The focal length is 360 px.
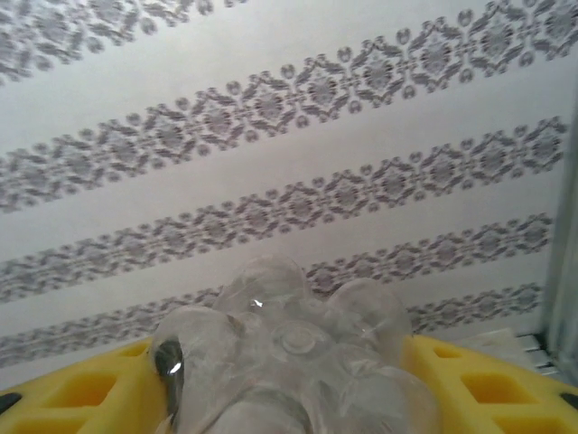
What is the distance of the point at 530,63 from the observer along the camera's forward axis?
1.200 ft

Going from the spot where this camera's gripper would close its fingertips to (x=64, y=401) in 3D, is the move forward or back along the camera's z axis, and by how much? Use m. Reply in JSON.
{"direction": "back", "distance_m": 0.025}

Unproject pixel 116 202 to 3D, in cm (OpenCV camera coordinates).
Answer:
(-22.1, -2.3, 45.2)

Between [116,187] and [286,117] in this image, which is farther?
[116,187]

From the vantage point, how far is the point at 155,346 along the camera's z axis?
8.3 centimetres

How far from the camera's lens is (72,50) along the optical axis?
353 millimetres

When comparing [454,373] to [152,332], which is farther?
[152,332]

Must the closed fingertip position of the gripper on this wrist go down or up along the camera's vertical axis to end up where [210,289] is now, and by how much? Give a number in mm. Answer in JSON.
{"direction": "down", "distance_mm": 69}

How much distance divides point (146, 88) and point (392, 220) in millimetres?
336

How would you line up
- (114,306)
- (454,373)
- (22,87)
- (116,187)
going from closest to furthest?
1. (454,373)
2. (22,87)
3. (116,187)
4. (114,306)

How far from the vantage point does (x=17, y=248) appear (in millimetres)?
488

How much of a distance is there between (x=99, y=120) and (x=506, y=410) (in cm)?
44.0

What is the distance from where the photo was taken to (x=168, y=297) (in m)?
0.545

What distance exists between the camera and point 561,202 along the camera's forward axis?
458mm

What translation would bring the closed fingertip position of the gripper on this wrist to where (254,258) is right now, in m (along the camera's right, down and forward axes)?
(-0.050, 0.017, 0.412)

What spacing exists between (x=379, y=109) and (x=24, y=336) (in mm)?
657

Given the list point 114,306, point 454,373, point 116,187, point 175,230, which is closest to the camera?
point 454,373

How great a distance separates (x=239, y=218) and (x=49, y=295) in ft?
1.085

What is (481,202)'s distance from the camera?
46.0 centimetres

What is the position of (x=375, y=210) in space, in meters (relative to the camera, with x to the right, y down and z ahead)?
(0.112, -0.014, 0.464)

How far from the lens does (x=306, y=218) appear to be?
47.0cm

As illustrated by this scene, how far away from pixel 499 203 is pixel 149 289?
1.667ft

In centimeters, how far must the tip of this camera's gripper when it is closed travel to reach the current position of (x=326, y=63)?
33.7

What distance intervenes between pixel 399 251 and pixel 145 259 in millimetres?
360

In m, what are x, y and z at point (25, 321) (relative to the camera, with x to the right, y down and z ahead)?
(-0.425, 0.162, 0.567)

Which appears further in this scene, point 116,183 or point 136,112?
point 116,183

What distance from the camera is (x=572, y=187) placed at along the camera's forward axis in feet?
1.434
